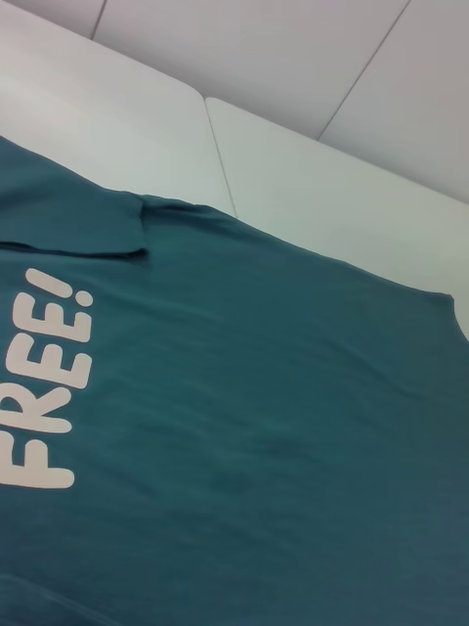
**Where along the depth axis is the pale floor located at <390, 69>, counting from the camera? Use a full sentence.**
The pale floor located at <390, 69> has a depth from the camera of 0.947 meters.

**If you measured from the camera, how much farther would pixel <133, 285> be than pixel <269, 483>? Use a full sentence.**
Measured from the camera, pixel <133, 285> sits behind pixel <269, 483> by 0.074 meters.

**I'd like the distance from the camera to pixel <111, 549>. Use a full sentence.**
From the lens, pixel <111, 549> is about 0.325 meters away.

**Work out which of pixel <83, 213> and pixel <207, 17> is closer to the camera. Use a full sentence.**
Of pixel <83, 213> and pixel <207, 17>, nearest the camera position is pixel <83, 213>.

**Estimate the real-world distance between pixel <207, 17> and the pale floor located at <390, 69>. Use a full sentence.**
Pixel <207, 17> and the pale floor located at <390, 69> are 0.300 meters apart.

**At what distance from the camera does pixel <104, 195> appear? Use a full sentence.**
Pixel <104, 195> is at a depth of 0.526 meters.

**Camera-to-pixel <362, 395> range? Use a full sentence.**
Pixel <362, 395> has a depth from the camera of 0.539 meters.

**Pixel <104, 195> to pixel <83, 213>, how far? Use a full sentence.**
The direct distance between pixel <104, 195> and pixel <83, 213> works out to 0.033 meters.

